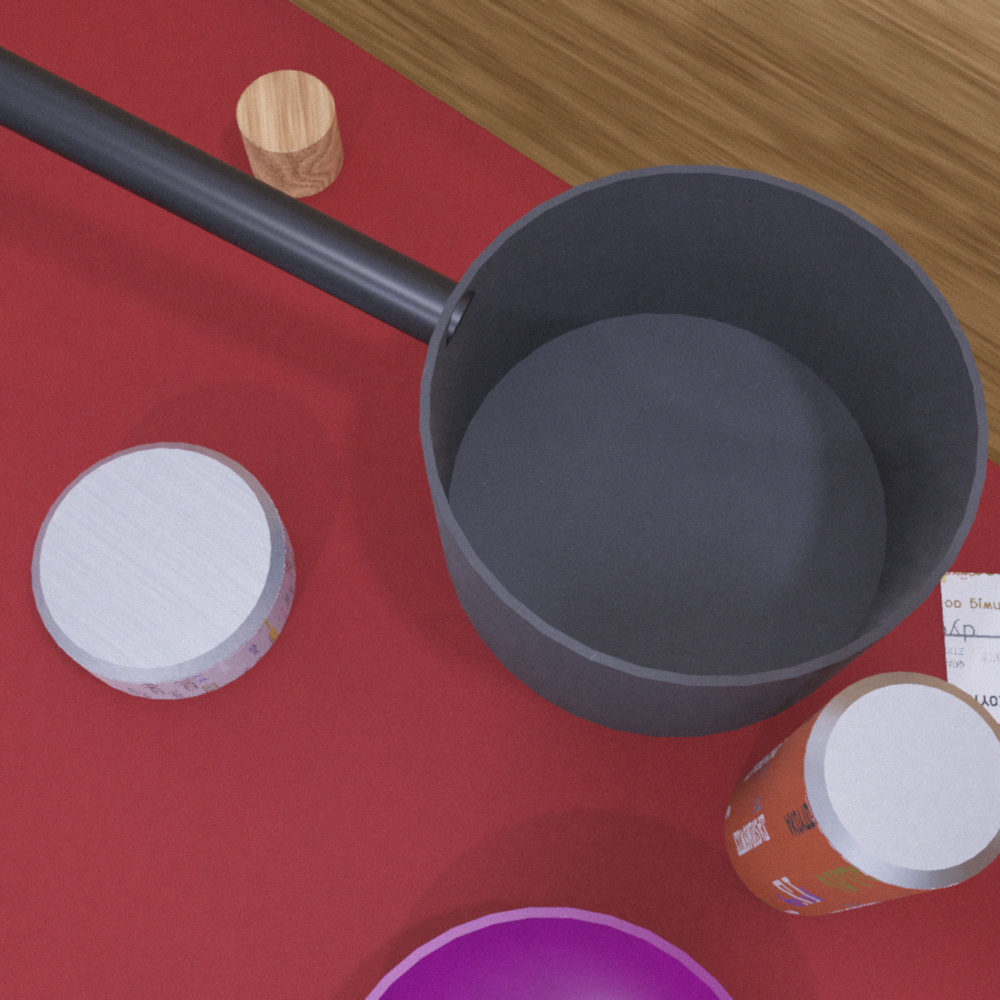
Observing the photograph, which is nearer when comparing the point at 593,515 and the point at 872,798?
the point at 872,798

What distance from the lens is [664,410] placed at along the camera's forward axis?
0.503 m

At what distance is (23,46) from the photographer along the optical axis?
1.850 feet

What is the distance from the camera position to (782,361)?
51.0cm

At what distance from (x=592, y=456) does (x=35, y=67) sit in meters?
0.227

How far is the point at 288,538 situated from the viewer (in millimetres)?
479

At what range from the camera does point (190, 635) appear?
0.442 meters

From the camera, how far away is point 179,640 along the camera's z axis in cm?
44.1

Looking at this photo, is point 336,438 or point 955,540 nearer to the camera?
point 955,540

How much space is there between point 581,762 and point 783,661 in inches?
3.10

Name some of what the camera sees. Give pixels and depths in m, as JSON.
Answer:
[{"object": "can", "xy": [871, 799], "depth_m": 0.327}]

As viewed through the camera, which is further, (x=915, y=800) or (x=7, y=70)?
(x=7, y=70)

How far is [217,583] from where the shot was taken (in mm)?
448

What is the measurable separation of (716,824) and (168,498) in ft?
0.707

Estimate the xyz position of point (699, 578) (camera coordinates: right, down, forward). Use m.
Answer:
(0.071, 0.028, 0.481)

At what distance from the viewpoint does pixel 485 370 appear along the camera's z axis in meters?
0.486

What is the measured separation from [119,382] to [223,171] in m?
0.125

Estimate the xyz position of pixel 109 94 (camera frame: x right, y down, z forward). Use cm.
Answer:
(-16.1, -16.7, 55.6)
